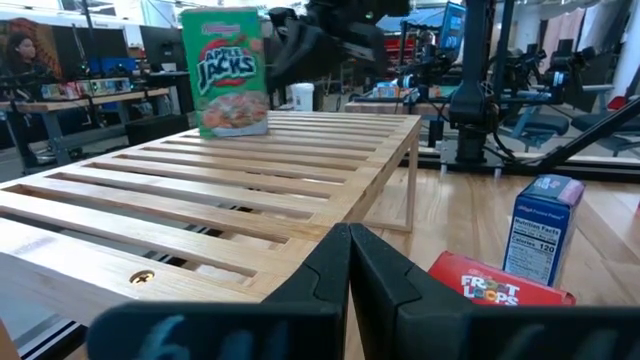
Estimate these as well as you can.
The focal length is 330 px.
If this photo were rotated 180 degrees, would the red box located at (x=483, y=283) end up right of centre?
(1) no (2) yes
(1)
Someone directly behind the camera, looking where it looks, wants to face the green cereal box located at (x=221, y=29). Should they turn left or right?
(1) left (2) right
(1)
